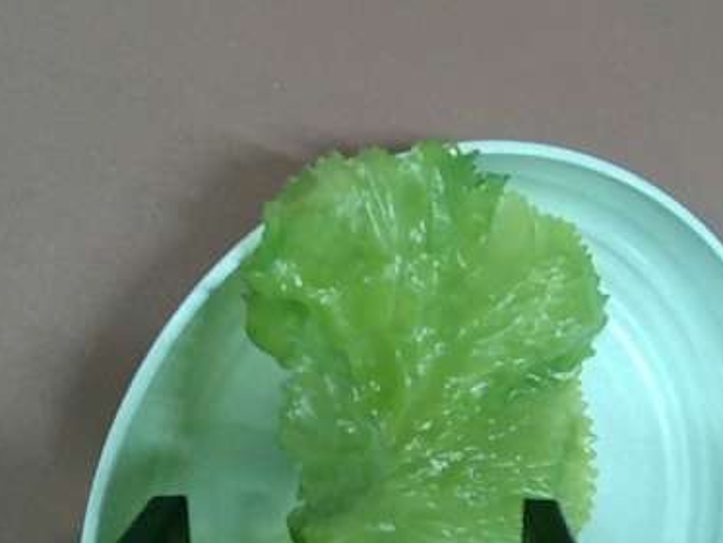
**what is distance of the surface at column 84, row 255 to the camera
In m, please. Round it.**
Depth: 0.18 metres.

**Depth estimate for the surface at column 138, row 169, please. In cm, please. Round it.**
About 18 centimetres from the camera.

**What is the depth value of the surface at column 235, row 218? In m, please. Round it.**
Around 0.19 metres.

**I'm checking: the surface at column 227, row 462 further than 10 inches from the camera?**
no

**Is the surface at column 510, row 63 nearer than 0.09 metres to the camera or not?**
no

